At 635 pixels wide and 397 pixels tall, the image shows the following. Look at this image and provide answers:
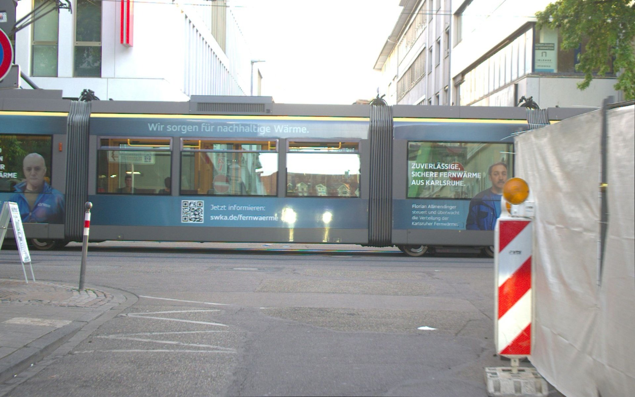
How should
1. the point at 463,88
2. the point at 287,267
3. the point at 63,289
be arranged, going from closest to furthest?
1. the point at 63,289
2. the point at 287,267
3. the point at 463,88

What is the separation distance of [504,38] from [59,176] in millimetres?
22145

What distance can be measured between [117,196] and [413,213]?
21.0 feet

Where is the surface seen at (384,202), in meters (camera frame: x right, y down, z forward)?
(1.50, 0.17, 24.48)

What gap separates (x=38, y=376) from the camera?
9.42 m

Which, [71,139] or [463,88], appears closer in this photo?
[71,139]

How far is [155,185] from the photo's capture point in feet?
80.4

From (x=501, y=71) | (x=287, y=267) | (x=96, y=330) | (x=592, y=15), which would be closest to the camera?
(x=96, y=330)

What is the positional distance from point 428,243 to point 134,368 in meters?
15.4

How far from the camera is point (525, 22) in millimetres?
37585

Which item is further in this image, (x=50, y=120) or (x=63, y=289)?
(x=50, y=120)

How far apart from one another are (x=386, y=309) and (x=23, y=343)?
5359mm

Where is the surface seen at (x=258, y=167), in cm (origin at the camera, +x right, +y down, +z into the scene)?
(-135, -65, 2711)

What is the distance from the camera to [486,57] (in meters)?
47.0

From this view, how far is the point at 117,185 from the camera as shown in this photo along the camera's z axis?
88.2ft

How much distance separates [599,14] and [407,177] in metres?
8.89

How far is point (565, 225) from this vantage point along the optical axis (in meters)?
7.74

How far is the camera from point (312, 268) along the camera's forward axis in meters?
21.5

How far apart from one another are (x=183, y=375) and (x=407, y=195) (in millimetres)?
15580

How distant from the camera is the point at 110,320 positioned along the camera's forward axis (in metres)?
12.6

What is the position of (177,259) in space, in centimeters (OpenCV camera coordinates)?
(-291, 135, 2380)

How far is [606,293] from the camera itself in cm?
653
